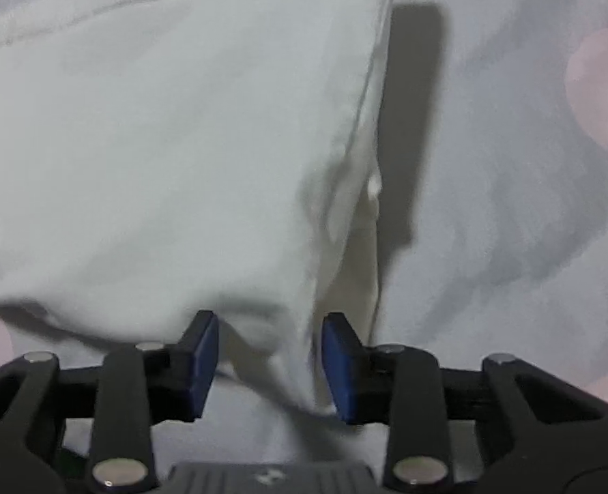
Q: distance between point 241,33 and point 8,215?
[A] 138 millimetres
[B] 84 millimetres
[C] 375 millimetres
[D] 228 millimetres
A

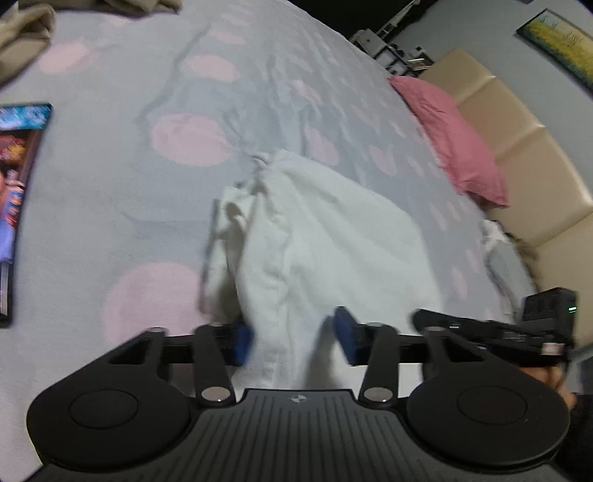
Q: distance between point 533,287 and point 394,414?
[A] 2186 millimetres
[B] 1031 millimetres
B

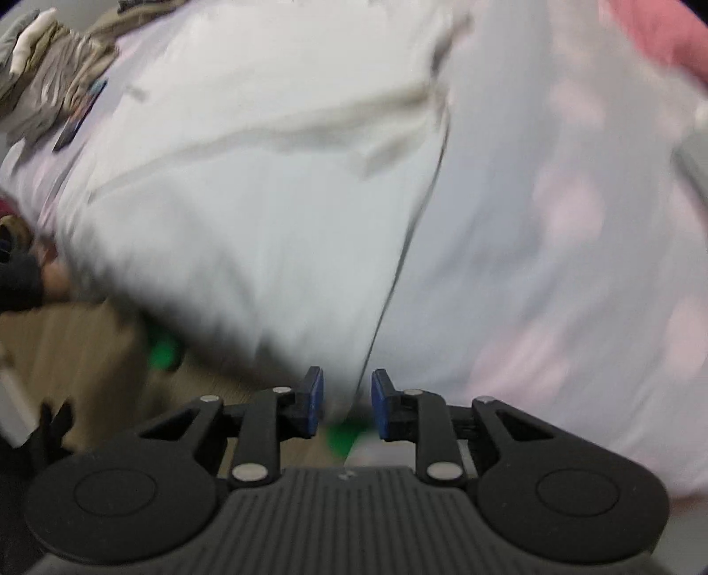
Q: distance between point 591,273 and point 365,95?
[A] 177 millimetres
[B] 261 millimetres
B

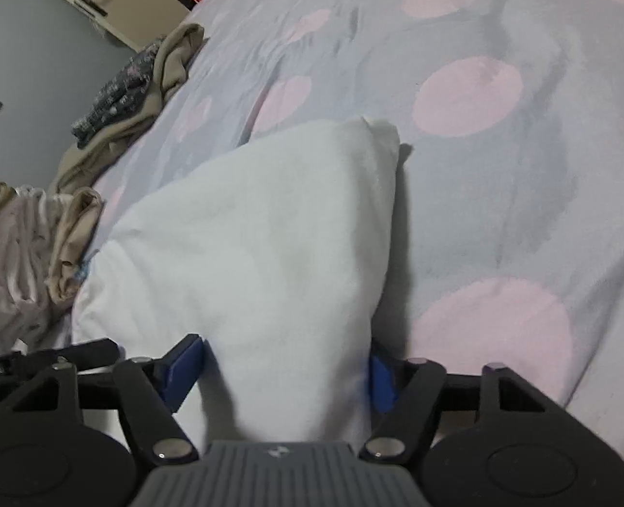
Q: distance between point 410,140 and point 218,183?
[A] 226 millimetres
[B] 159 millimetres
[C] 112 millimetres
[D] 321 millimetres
C

